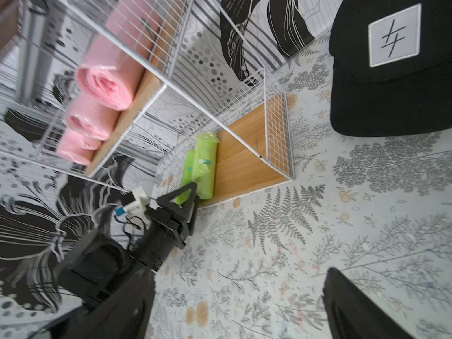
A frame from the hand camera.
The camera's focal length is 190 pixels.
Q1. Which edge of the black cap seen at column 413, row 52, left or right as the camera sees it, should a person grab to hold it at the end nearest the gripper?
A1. left

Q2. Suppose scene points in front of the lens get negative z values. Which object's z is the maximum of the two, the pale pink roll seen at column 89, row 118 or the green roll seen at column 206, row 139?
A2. the pale pink roll

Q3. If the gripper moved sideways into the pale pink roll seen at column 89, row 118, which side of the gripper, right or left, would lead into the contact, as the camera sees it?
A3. left

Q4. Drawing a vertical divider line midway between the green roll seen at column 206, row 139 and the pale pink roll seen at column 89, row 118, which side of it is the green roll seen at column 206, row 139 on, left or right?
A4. right

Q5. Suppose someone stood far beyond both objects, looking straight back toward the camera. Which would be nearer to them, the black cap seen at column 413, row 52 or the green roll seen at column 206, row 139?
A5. the green roll

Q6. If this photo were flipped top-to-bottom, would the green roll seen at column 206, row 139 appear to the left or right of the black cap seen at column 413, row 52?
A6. left

